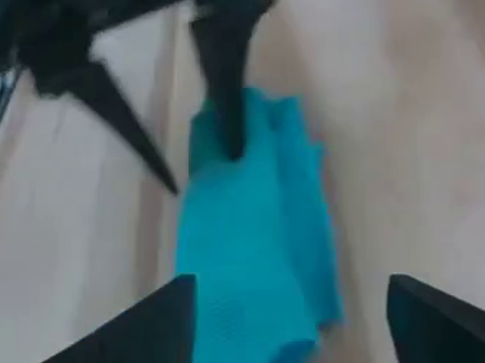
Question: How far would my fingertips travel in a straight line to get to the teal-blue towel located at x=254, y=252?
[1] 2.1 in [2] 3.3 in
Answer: [2]

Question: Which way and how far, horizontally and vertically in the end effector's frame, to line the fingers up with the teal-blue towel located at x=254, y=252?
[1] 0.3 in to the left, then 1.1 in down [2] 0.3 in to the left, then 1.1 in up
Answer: [1]

